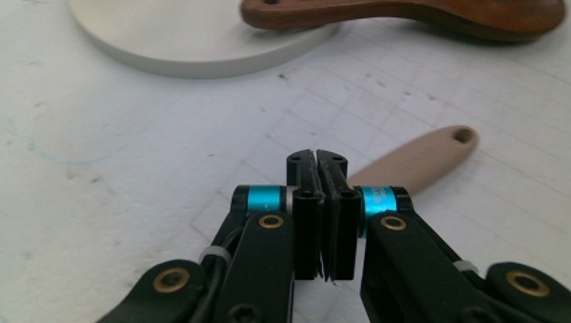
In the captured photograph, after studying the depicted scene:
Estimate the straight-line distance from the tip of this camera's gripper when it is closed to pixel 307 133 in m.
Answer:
0.049

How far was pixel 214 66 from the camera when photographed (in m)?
0.168

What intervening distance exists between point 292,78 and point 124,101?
0.322ft

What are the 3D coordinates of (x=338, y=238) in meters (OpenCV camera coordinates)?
(0.014, 0.020, 0.076)

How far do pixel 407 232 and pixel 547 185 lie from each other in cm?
13.2

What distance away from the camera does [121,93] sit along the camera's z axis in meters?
0.169

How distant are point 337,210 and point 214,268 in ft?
0.107

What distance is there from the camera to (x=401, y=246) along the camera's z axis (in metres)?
0.061

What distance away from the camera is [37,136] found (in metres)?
0.155

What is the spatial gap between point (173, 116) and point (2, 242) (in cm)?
9.5

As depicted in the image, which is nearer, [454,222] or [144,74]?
[454,222]

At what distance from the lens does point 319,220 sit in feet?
0.255

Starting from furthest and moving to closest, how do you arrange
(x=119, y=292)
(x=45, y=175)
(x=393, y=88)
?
(x=393, y=88), (x=45, y=175), (x=119, y=292)

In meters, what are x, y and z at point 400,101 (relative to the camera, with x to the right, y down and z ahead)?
(0.066, -0.035, 0.168)

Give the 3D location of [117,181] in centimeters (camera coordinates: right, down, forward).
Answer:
(-8.3, 1.0, 14.4)

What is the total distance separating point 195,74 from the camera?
17.2 centimetres

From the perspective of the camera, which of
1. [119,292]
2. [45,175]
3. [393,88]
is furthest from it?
[393,88]

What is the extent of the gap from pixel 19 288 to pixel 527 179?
0.240 metres

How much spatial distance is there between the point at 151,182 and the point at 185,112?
0.143 feet

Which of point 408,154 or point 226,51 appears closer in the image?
point 408,154

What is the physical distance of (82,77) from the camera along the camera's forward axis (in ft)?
0.572

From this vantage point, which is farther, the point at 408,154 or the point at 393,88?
the point at 393,88

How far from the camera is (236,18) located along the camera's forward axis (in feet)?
0.603

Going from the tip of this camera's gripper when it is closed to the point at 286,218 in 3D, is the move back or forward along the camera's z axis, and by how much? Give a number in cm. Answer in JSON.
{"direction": "back", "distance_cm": 4.5}

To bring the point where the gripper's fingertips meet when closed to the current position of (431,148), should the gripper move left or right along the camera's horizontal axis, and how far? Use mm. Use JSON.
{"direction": "right", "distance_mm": 59}

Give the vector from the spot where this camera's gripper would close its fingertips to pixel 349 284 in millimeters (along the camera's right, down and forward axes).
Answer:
(17, 44, 7)

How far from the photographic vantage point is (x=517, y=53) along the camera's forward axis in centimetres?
18.7
